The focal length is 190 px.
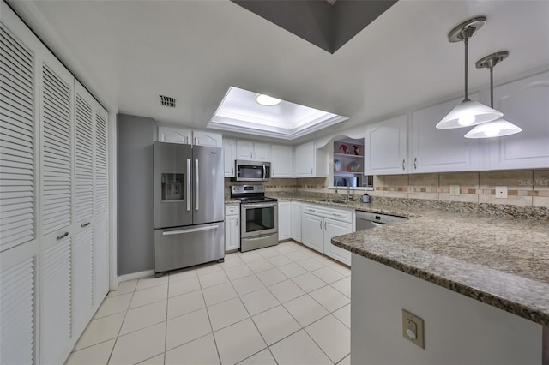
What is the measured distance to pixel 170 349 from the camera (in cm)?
136

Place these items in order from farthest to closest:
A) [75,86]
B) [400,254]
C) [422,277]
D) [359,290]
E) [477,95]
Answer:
[477,95] → [75,86] → [359,290] → [400,254] → [422,277]

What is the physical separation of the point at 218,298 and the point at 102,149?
1.90 meters

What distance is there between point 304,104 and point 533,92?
5.75 ft

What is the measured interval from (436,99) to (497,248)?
66.9 inches

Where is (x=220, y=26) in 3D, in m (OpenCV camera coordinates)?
(-0.29, -0.85, 1.02)

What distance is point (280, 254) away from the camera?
10.0 ft

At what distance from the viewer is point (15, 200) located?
0.89m

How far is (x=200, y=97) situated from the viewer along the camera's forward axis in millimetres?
1866

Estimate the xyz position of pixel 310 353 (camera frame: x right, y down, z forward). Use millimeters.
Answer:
(251, 1205, 1327)

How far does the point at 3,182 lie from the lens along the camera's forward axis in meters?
0.82

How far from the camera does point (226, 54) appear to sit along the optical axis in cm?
125

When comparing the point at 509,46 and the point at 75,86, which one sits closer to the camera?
the point at 509,46

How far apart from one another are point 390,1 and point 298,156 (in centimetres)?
315

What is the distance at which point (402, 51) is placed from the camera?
47.9 inches

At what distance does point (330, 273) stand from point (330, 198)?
1.47m

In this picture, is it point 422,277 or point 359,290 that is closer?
point 422,277

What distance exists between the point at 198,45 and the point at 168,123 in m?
1.82

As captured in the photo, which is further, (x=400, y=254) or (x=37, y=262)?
(x=37, y=262)

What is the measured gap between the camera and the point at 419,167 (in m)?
2.11

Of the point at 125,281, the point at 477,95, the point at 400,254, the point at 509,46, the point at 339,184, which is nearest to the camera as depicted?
the point at 400,254

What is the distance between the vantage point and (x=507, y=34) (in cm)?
107

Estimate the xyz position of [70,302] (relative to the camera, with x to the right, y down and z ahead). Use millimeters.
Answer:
(-1401, 823, 1296)
